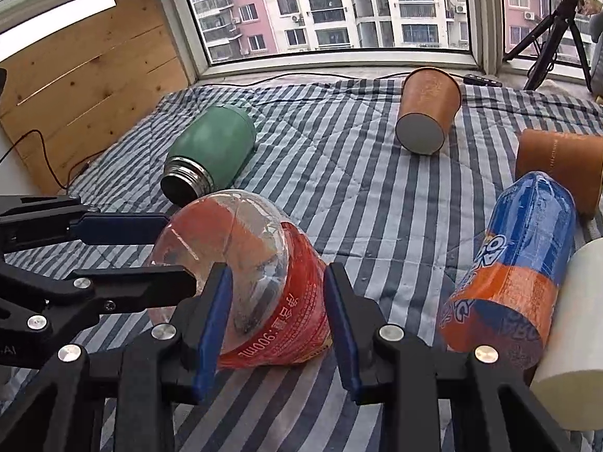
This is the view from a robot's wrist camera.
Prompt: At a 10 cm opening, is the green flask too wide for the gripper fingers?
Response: No

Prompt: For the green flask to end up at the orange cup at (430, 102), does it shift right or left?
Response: Right

